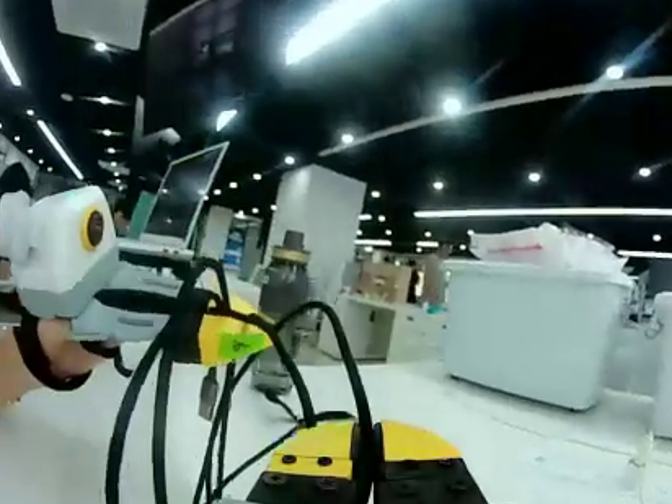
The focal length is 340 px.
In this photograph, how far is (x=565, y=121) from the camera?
2.883 meters

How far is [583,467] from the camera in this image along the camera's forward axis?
28.1 centimetres

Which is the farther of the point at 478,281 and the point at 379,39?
the point at 379,39

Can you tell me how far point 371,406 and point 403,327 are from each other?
272.6 cm

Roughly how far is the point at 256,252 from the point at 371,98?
3.117m

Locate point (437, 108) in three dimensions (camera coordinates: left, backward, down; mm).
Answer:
(-1069, -3388, -1566)

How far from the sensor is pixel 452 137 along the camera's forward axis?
3998mm

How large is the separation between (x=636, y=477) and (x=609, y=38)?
2862 mm

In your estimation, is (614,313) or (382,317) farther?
(382,317)

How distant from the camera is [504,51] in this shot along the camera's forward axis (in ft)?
7.480

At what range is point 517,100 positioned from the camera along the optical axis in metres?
2.564

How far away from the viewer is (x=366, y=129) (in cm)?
424.4

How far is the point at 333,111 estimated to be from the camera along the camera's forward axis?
4.024 meters

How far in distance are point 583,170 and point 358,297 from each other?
3.358 m

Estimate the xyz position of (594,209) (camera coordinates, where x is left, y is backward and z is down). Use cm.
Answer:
(-384.2, -408.5, -66.2)

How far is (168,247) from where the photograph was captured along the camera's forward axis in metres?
0.677

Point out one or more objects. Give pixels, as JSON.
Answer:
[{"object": "white desktop", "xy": [53, 499]}]

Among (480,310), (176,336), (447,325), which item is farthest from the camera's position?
(447,325)
